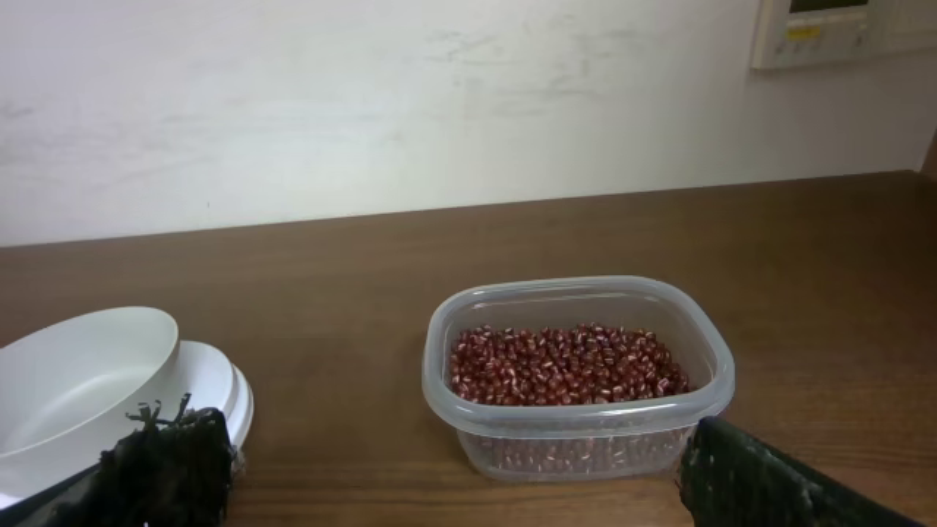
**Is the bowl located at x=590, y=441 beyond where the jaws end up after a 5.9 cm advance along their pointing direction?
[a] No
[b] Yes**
[b]

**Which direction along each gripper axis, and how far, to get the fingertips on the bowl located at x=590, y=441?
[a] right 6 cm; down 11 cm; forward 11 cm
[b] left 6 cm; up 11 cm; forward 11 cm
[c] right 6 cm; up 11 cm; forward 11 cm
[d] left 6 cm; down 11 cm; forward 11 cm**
[a]

